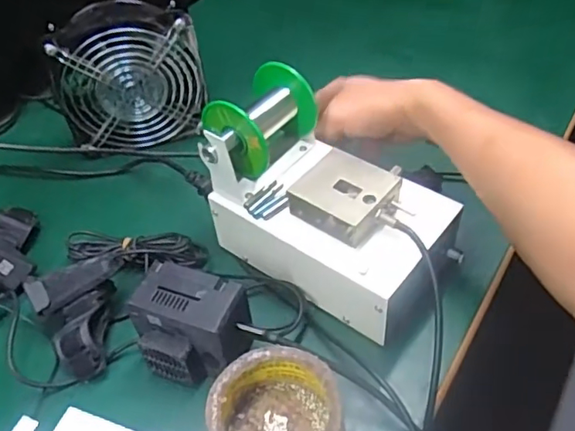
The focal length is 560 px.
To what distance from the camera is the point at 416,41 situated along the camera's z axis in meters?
0.774

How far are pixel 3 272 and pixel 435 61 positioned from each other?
58.0cm

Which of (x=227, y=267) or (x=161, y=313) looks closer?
(x=161, y=313)

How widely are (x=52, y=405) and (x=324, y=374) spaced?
21.0cm

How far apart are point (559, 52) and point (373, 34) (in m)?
0.248

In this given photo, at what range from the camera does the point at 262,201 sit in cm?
46.0

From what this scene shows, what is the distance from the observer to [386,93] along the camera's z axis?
475 millimetres

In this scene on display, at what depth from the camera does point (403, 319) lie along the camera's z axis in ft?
1.441

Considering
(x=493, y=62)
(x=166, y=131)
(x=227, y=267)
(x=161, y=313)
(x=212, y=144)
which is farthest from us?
(x=493, y=62)

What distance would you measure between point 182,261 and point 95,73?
8.30 inches

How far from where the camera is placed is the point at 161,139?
60.2 cm

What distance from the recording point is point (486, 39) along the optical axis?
0.745 meters

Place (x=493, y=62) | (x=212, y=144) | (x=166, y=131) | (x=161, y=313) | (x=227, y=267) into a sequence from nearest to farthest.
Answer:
1. (x=161, y=313)
2. (x=212, y=144)
3. (x=227, y=267)
4. (x=166, y=131)
5. (x=493, y=62)

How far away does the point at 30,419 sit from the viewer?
415 millimetres

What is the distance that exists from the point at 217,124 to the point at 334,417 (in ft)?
0.795

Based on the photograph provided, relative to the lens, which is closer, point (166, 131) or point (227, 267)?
point (227, 267)

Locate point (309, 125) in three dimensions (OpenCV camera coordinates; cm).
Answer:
(1.9, -7.9, 49.2)

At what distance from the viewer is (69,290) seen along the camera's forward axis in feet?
1.486

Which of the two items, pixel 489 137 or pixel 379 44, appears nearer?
pixel 489 137

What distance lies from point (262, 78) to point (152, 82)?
0.147 m

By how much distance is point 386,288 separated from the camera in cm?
39.5

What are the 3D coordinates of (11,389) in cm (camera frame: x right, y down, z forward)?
(-21.4, 13.5, 43.2)

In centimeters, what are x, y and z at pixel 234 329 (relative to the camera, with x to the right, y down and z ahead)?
(-3.8, 8.2, 40.1)
